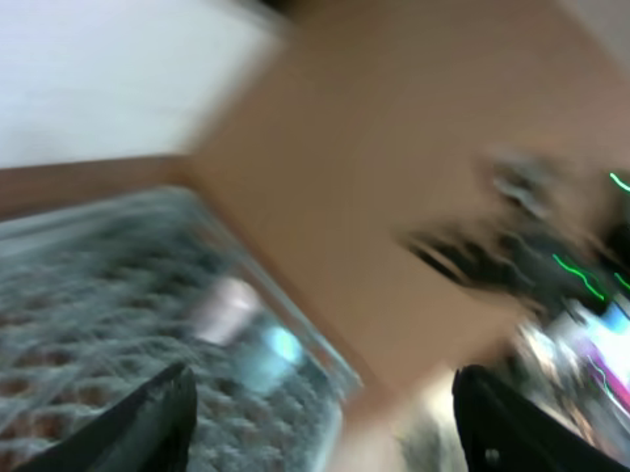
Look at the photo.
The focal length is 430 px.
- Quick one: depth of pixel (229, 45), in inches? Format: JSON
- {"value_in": 30.2}
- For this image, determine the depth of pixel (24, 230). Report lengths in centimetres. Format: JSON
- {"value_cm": 47.0}
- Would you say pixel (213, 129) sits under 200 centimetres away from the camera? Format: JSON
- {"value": true}
